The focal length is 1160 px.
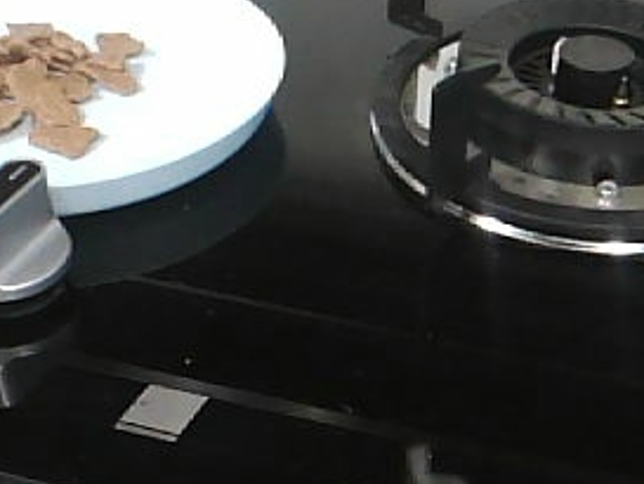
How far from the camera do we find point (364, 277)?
39.8 centimetres

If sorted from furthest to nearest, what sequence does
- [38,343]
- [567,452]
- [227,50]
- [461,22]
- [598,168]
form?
[461,22] > [227,50] > [598,168] > [38,343] > [567,452]

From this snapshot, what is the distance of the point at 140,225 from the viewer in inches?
16.62

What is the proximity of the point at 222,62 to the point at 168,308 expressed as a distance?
0.503 feet

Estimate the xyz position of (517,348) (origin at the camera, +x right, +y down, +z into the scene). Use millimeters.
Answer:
(63, 34, 369)

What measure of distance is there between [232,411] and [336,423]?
0.103 feet

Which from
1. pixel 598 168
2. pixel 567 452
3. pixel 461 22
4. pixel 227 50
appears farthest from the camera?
pixel 461 22

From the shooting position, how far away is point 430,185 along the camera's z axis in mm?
420

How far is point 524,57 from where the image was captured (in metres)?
0.486

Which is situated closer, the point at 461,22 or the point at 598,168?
the point at 598,168

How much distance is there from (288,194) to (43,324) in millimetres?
107

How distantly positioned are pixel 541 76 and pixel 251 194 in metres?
0.133

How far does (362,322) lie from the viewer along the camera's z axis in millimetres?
380

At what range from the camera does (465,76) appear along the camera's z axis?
0.385 m

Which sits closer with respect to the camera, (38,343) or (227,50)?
(38,343)

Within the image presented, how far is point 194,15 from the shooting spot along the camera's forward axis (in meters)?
0.526

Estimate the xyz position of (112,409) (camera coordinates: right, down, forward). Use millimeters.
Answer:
(-62, 50, 349)

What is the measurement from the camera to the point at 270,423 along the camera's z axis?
0.343m

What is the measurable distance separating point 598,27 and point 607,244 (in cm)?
12.2

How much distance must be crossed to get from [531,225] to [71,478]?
18.1 centimetres

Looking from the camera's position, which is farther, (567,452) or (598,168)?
(598,168)

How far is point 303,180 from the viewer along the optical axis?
0.446 m

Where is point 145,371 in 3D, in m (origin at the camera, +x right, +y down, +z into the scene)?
(-0.054, 0.040, 0.361)
